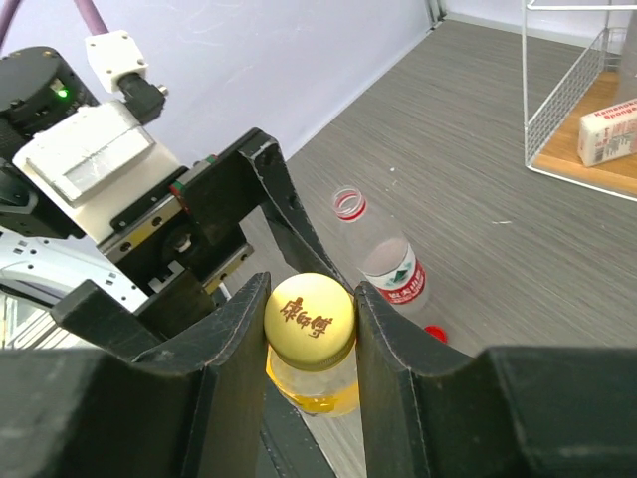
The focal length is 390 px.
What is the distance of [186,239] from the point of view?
0.778 feet

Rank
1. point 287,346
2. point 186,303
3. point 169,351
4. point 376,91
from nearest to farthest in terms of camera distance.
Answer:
1. point 169,351
2. point 287,346
3. point 186,303
4. point 376,91

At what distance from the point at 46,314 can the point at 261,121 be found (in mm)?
670

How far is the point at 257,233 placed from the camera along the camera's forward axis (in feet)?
2.390

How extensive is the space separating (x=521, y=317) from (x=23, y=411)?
1.642ft

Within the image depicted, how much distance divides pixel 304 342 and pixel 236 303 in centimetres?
2.5

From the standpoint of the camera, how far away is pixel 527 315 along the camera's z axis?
451 millimetres

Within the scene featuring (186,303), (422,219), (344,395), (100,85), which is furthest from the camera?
(100,85)

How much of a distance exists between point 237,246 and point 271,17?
1.933 ft

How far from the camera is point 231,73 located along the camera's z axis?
2.366 ft

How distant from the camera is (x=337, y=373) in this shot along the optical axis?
0.471 ft

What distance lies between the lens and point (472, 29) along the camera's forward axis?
0.766 meters

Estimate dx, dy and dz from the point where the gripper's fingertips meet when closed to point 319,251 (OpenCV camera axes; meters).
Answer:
(0.003, -0.010, 0.094)

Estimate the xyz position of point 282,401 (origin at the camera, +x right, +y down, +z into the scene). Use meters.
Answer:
(-0.051, 0.222, 0.528)

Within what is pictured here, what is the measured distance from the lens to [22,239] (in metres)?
0.457

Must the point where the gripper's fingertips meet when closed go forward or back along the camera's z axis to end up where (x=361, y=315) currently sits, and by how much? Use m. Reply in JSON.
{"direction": "back", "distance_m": 0.035}

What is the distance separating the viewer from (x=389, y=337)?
3.44 inches

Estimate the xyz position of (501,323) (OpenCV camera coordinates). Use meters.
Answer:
(0.214, 0.100, 0.459)

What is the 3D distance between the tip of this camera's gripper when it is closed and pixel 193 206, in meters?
0.099

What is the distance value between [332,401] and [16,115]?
0.205 metres

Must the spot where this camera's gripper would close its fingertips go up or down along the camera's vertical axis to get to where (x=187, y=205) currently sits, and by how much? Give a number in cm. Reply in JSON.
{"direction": "up", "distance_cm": 3.6}

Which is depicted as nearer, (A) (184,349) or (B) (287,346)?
(A) (184,349)

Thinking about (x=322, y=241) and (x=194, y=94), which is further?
(x=194, y=94)

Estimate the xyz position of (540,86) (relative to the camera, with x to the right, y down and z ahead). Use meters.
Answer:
(0.353, -0.243, 0.616)

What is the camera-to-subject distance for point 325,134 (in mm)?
791

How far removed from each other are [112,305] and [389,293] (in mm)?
327

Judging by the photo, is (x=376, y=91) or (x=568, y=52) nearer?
(x=568, y=52)
